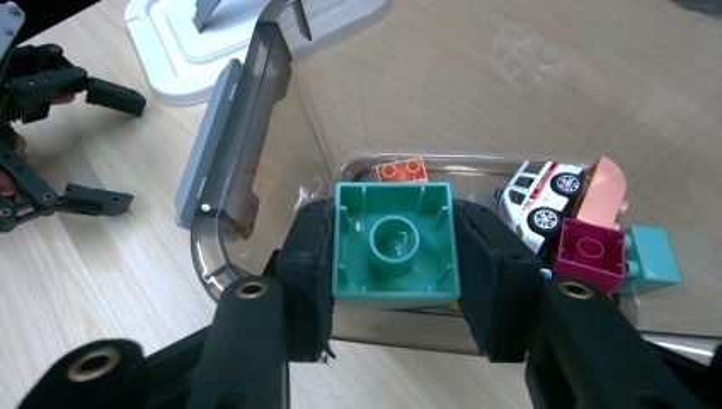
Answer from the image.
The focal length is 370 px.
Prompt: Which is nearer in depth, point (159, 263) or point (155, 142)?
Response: Point (159, 263) is closer to the camera.

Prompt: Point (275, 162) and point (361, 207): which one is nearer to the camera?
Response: That would be point (361, 207).

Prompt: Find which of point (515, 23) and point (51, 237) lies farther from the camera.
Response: It would be point (51, 237).

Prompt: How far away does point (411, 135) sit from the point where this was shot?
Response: The camera is 10.7 inches from point (411, 135).

